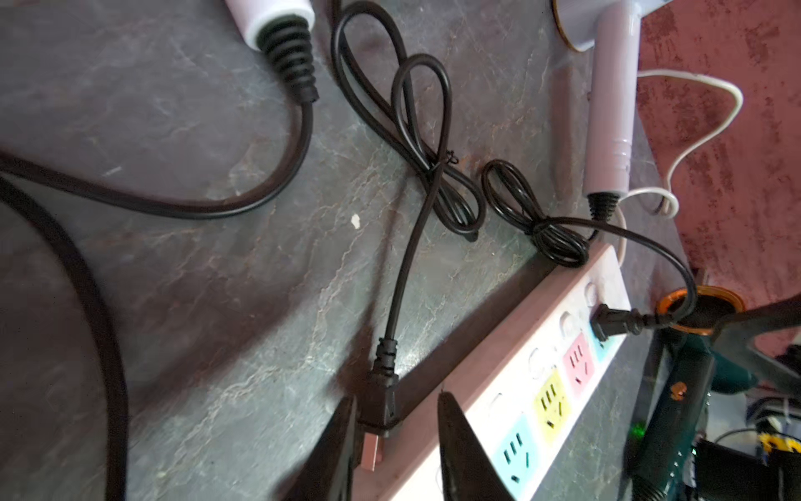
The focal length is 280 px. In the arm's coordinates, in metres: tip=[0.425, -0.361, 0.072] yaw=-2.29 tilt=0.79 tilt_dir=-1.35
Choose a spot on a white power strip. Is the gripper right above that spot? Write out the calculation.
White power strip: at (524, 383)
Going straight down, the gripper lands at: (340, 369)
Error right in the image ≈ 0.107 m
Error up in the image ≈ -0.016 m
Image right, in the arm's axes = (cos(yaw), sin(yaw)) = (cos(-2.29), sin(-2.29)) = (-0.659, -0.752)
Image up, in the arm's axes = (-sin(yaw), cos(yaw)) = (0.752, -0.659)
Move = error right · image right + error up · image up = 0.107 · (-0.659, -0.752) + (-0.016) · (0.752, -0.659) = (-0.083, -0.070) m
New position = tip + move = (0.425, -0.361) + (-0.083, -0.070) = (0.342, -0.431) m
Length of the move = √((-0.083)² + (-0.070)²) = 0.109 m
Lined up (within 0.02 m)? 0.109 ≥ 0.02, so no
